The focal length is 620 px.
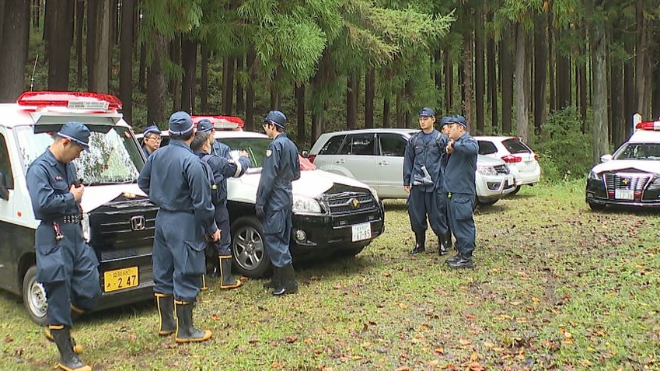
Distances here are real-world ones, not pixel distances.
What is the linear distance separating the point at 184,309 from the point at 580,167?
862 inches

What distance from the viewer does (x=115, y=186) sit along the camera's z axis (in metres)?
6.14

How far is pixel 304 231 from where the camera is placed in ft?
23.6

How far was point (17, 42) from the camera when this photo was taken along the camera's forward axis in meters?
11.4

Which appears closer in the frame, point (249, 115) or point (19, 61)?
point (19, 61)

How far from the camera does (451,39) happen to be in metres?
21.5

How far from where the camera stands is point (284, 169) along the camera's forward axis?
6.62 m

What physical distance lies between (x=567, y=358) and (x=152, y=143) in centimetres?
551

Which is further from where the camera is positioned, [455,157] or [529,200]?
[529,200]

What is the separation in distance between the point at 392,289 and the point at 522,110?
51.8ft

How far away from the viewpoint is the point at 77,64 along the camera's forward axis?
30246mm

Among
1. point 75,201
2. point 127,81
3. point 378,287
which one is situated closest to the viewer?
point 75,201

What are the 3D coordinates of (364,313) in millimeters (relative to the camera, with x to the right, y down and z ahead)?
(328, 1253, 6146)

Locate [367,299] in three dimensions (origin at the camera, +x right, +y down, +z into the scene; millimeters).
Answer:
(389, 1209, 6658)

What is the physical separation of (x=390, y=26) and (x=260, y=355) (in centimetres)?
1221

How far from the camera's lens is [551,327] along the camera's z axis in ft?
18.5

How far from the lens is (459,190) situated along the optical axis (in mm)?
7831

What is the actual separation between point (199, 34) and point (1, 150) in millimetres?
8012

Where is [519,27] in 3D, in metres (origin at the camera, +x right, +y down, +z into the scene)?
(6.27, -5.25, 20.81)

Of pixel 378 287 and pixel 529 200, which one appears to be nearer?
pixel 378 287

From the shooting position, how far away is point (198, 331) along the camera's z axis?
538 cm

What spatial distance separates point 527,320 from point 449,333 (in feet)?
2.77

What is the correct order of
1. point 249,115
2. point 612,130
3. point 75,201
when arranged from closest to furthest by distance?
point 75,201 → point 249,115 → point 612,130
